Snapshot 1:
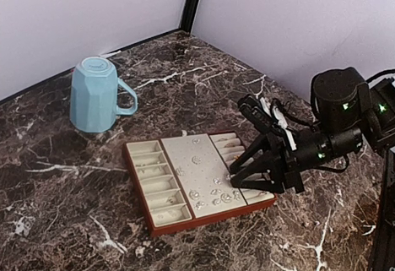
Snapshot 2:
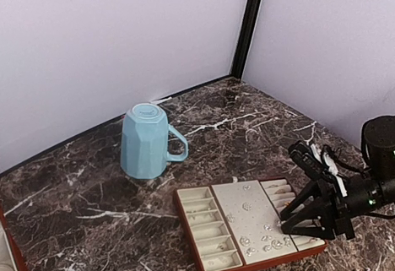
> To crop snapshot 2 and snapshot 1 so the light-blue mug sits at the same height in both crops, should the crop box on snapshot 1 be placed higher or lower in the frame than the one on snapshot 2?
higher
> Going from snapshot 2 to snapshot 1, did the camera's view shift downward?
yes
